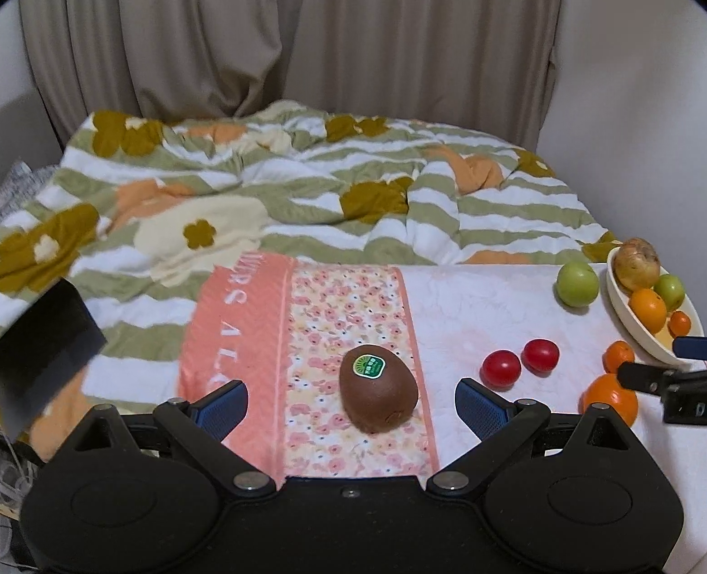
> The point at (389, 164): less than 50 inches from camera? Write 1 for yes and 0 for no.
1
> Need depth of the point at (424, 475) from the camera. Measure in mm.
Somewhere near 208 millimetres.
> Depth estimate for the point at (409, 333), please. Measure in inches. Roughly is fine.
Looks like 12 inches.
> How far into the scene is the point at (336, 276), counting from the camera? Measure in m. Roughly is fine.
0.33 metres, roughly.
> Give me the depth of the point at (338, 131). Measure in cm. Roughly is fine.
It's 101 centimetres away.
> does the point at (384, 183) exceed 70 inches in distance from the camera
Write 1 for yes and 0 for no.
0
